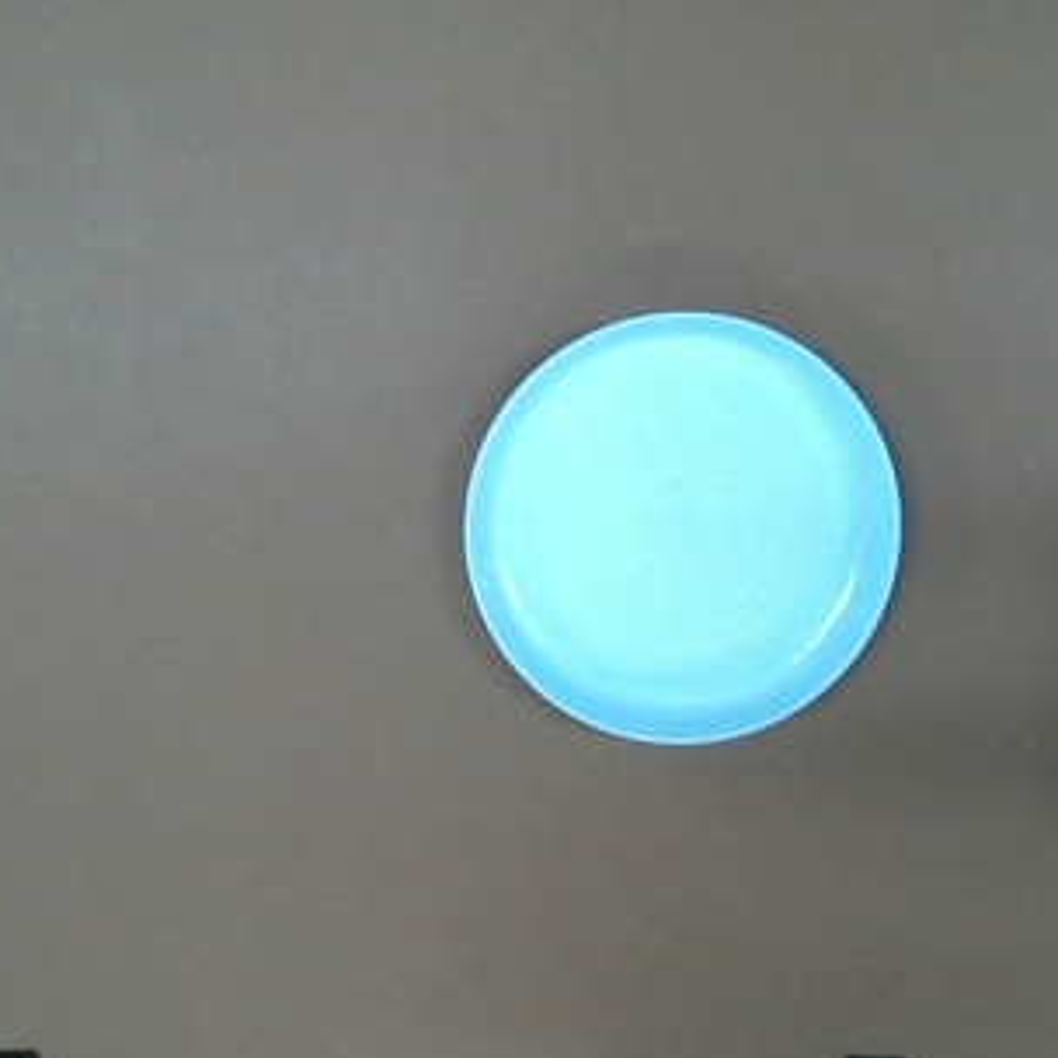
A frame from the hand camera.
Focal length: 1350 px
Query: Quick check: width of the blue plate?
Result: 18.7 cm.
